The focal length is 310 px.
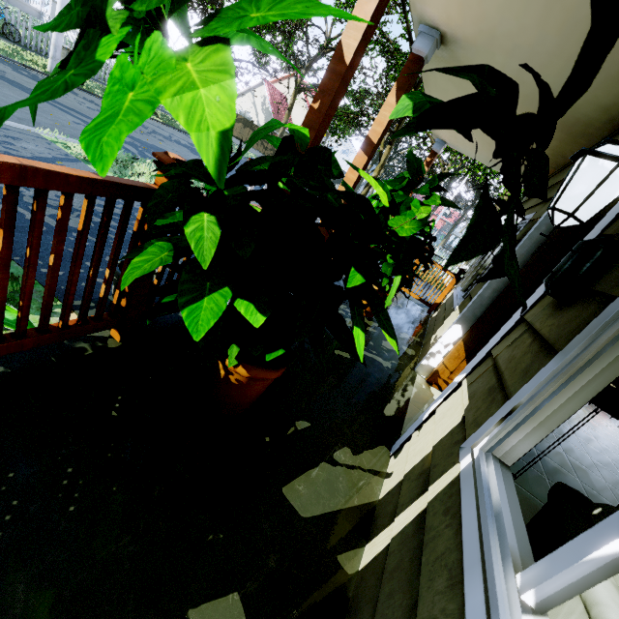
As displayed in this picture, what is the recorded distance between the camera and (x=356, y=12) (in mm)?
1892

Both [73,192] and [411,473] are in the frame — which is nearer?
[73,192]

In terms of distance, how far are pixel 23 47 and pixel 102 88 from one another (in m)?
2.70

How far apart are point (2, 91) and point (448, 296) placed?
10.4 meters

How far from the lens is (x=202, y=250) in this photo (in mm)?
970

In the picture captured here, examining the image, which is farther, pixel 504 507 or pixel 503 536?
pixel 504 507

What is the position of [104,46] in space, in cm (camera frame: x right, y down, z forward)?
(-48, -61, 72)

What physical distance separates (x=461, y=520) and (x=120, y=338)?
1855mm

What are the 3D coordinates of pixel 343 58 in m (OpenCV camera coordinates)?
(0.22, -1.60, 1.97)

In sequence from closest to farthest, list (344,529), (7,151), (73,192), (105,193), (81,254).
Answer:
(73,192), (105,193), (81,254), (344,529), (7,151)

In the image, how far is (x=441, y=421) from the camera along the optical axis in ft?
5.72

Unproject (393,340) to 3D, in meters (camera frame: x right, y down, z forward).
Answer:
(0.38, 0.14, 1.42)

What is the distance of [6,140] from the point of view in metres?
4.64

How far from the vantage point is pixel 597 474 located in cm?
373

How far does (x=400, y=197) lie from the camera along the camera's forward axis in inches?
133

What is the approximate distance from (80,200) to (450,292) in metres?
6.23

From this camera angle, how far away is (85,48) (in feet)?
2.47

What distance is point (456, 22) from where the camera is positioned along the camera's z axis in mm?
2457

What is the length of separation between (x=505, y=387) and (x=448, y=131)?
16.6 ft

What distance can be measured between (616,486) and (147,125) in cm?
1633

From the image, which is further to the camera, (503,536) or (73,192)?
(73,192)

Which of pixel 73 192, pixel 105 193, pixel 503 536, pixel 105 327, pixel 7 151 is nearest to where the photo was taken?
pixel 503 536

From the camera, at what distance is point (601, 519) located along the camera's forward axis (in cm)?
123
